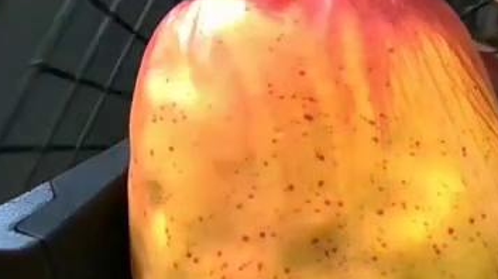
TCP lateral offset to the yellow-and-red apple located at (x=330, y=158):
6 millimetres to the left
